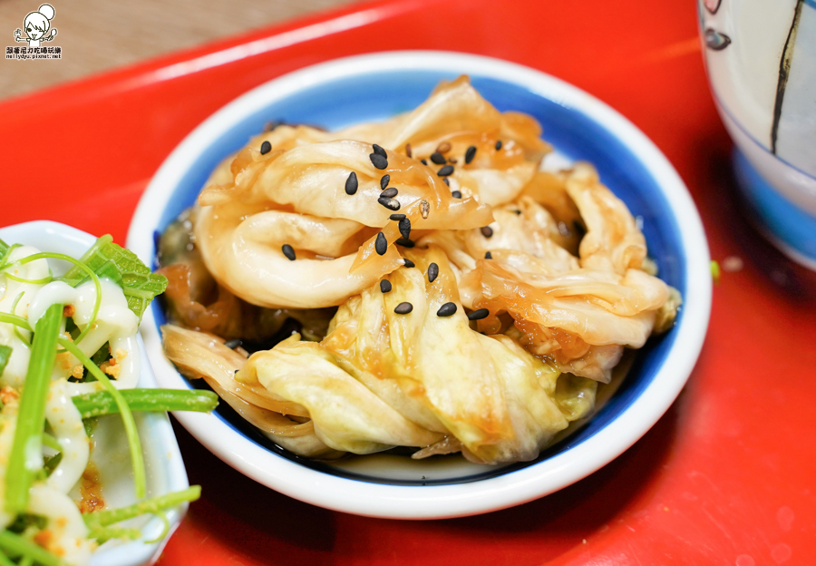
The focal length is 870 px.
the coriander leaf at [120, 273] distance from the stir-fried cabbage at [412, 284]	2 inches
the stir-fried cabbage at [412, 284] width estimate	4 inches
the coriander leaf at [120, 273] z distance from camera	7 inches
